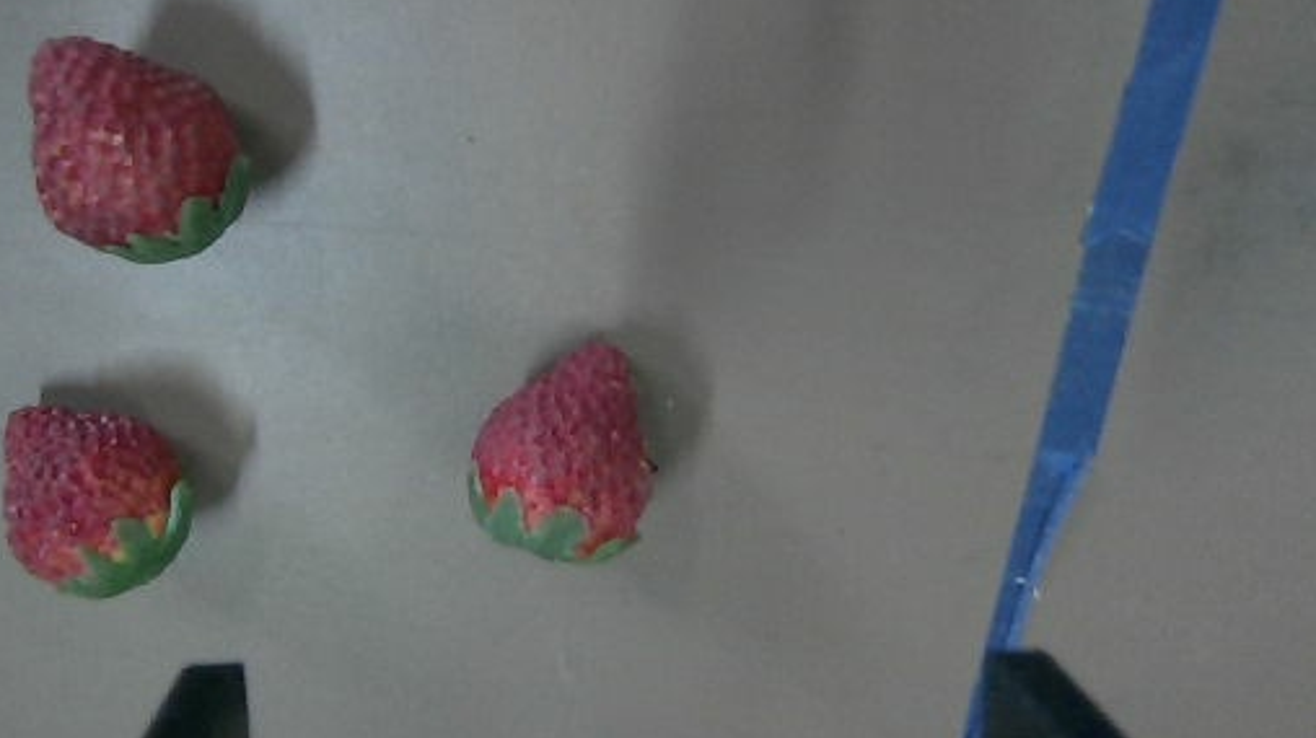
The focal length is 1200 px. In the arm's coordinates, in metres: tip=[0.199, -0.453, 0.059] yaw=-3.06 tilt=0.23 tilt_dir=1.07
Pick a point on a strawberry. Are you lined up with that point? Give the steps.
Strawberry: at (141, 169)
Where the gripper would land: (620, 557)
Error right in the image ~ -0.071 m
Error up in the image ~ 0.063 m
Image right, in the arm's axes = (cos(yaw), sin(yaw)) = (cos(-3.06), sin(-3.06)) = (-0.997, -0.082)
Image up, in the arm's axes = (-sin(yaw), cos(yaw)) = (0.082, -0.997)
Move = error right * image right + error up * image up = -0.071 * (-0.997, -0.082) + 0.063 * (0.082, -0.997) = (0.076, -0.057) m
New position = tip + move = (0.199, -0.453) + (0.076, -0.057) = (0.275, -0.510) m
Distance to move = sqrt(0.076**2 + (-0.057)**2) = 0.095 m
Lined up (within 0.02 m)? 0.095 >= 0.02, so no
